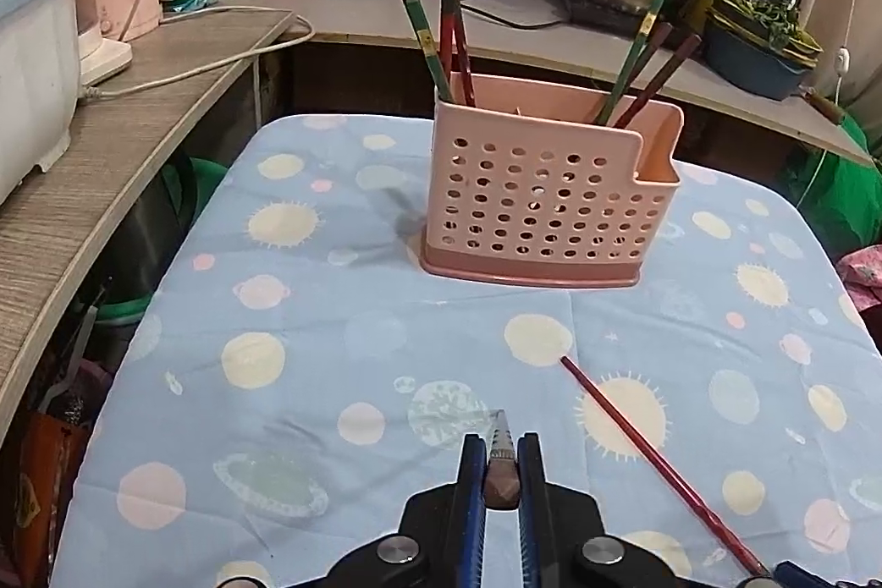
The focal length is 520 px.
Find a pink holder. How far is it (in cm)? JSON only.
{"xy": [542, 186], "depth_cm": 35.1}
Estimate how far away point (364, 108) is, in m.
0.856
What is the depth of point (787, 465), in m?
0.338
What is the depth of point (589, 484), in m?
0.311
